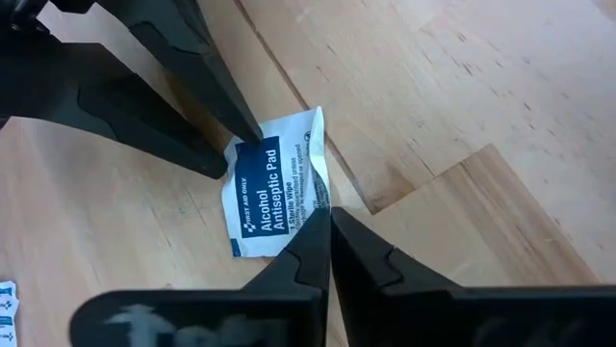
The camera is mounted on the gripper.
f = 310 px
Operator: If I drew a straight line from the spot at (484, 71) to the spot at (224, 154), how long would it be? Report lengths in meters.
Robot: About 0.094 m.
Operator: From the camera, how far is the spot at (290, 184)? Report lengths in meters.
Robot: About 0.112 m.
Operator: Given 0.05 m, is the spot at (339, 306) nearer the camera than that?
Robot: No.
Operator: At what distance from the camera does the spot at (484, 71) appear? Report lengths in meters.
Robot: About 0.093 m.
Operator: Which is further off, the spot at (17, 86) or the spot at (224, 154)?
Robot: The spot at (224, 154).
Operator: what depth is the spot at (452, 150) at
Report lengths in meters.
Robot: About 0.095 m.
